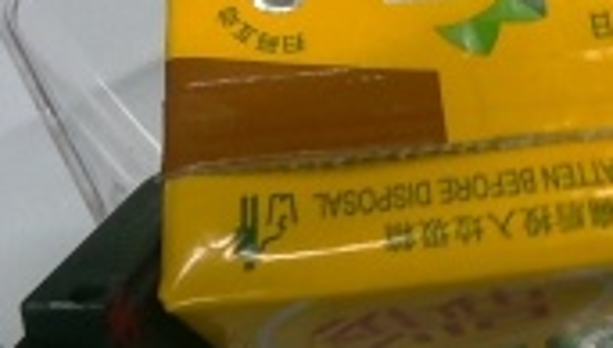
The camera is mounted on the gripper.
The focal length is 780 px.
Depth-wise, how much farther is pixel 8,299 than the yellow carton seen at 507,138?
1: 13.7 centimetres
2: 6.6 centimetres
1
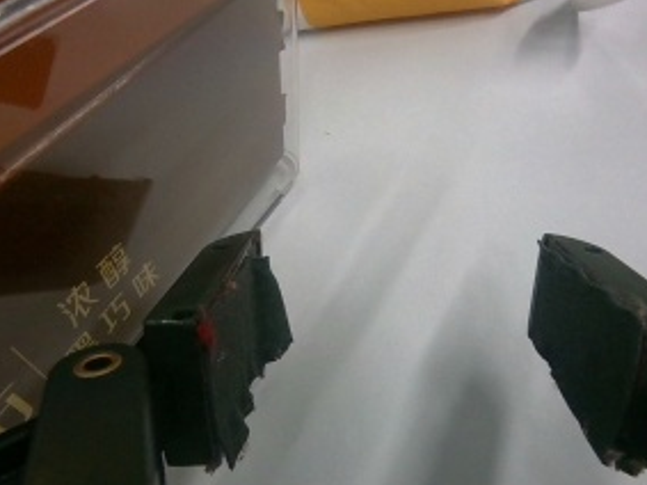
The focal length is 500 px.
Depth-wise, how much farther is pixel 453,332 than the brown box seen at 42,197?
1: 4.8 centimetres
2: 2.7 centimetres
1
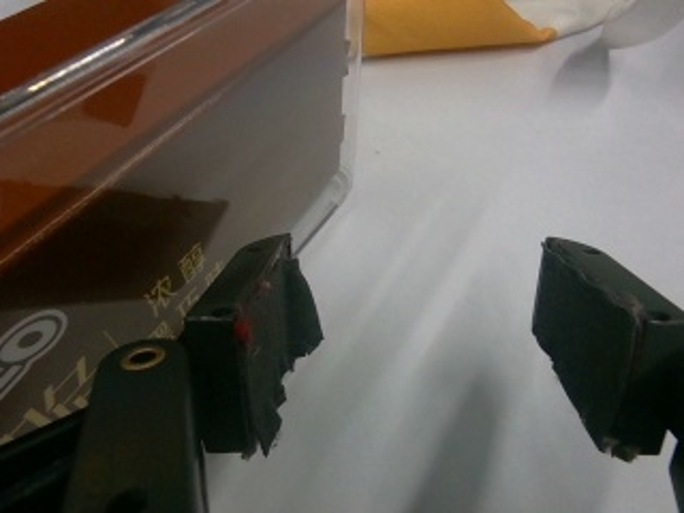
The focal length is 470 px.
Depth-wise, how much farther is pixel 430,167 than pixel 586,441?
1: 2.9 centimetres
2: 10.1 centimetres
3: 5.4 centimetres
3
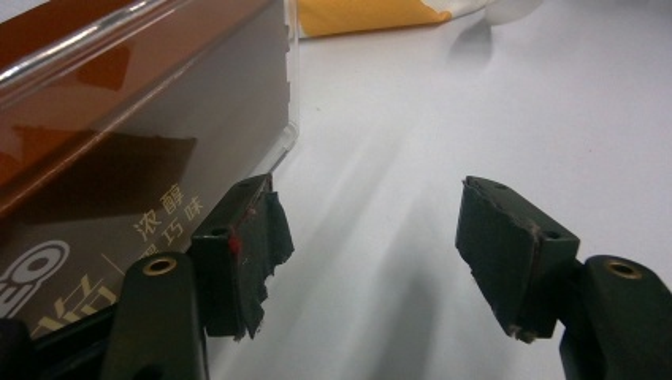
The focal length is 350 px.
Depth-wise, how much farther is pixel 281,239 than the brown box seen at 119,159?
1: 3.6 centimetres
2: 2.2 centimetres
2
